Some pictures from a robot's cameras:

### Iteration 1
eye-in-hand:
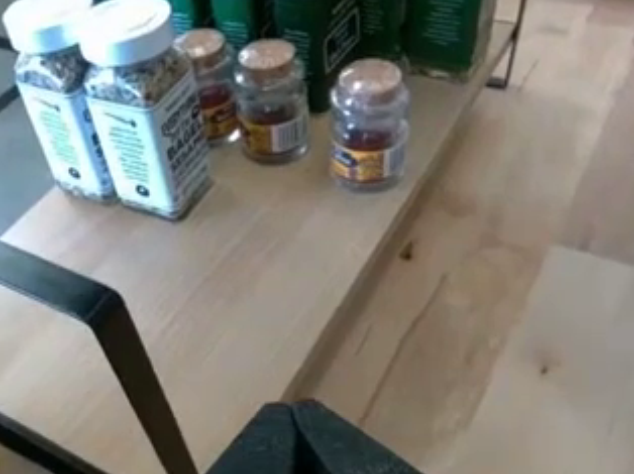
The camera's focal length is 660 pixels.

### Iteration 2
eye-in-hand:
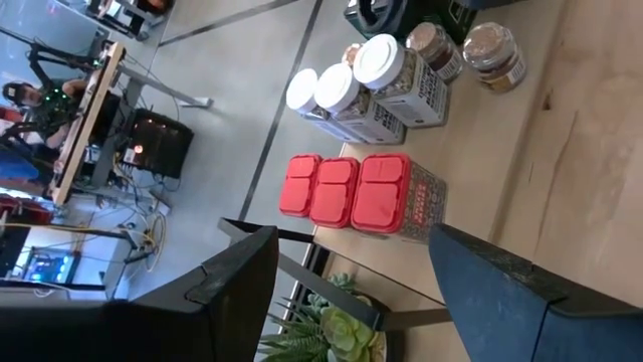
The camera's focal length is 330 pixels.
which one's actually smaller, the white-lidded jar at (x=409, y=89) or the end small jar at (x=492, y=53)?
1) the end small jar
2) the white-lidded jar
1)
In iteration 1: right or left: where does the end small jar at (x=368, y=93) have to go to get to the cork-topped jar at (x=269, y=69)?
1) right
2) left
2)
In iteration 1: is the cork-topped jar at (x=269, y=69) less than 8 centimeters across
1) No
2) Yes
2)
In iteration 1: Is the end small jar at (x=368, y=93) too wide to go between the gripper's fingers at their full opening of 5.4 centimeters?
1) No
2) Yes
1)
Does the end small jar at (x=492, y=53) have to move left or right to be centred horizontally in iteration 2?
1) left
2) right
1)
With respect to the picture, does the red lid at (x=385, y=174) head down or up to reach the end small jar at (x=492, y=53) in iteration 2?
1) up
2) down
1)
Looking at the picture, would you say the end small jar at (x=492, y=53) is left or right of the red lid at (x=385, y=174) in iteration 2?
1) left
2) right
2)
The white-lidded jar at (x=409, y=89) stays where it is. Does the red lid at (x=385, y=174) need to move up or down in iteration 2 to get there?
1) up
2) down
1)
